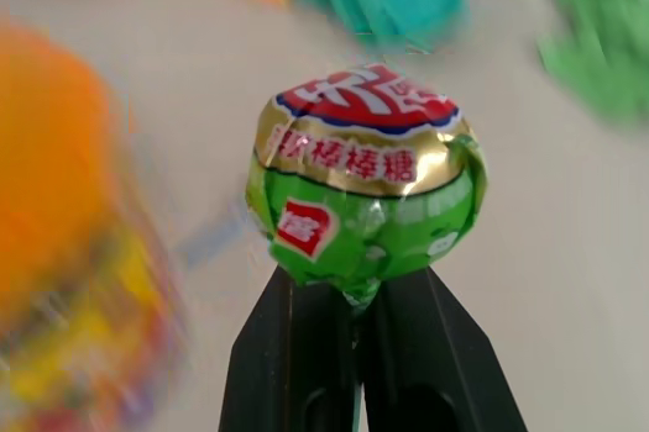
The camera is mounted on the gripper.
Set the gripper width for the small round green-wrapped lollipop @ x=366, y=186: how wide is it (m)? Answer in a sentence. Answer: The width of the small round green-wrapped lollipop @ x=366, y=186 is 0.032 meters.
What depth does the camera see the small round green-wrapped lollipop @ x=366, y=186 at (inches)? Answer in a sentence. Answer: The depth of the small round green-wrapped lollipop @ x=366, y=186 is 2.3 inches.
